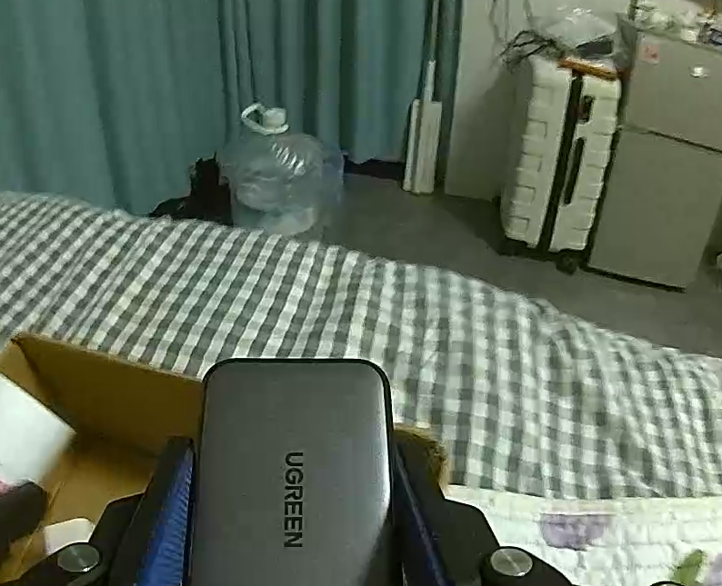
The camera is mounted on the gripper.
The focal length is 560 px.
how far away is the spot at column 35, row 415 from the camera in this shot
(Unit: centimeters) about 14.6 cm
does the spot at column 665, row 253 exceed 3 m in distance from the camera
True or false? false
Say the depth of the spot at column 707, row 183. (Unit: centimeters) about 147.6 cm
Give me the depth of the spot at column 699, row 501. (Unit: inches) about 11.5 in
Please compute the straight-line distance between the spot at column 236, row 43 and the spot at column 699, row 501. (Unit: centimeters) about 213.5 cm
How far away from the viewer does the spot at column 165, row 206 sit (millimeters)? about 1853 mm
